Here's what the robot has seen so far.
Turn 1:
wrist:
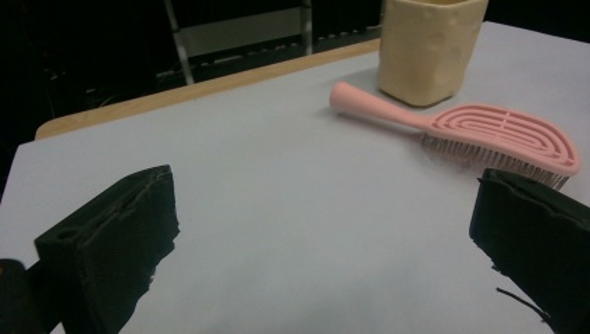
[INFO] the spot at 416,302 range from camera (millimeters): 181
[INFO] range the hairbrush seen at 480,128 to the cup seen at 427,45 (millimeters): 103
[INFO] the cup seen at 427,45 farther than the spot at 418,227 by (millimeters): 81
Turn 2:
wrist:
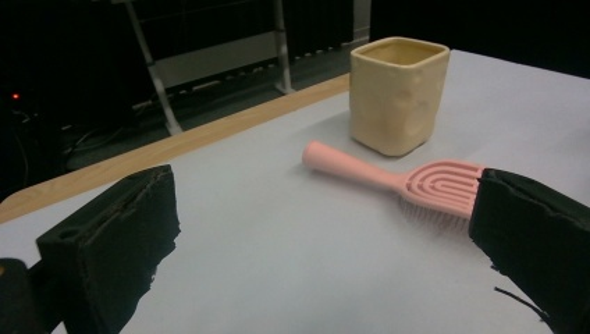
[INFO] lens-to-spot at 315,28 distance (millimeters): 2383
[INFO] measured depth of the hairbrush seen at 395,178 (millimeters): 290
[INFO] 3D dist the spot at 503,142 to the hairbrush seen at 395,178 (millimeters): 172
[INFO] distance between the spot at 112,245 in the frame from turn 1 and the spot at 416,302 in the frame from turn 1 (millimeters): 175
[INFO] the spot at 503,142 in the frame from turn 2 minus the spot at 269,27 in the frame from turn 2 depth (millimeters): -1446
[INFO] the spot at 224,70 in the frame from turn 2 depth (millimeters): 1728
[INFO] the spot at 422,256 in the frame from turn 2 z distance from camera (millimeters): 247
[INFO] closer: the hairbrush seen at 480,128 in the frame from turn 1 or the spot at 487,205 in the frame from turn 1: spot at 487,205 in the frame from turn 1
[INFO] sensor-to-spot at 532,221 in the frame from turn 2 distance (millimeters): 69
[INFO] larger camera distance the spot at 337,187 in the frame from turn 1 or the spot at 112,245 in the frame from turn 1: spot at 337,187 in the frame from turn 1
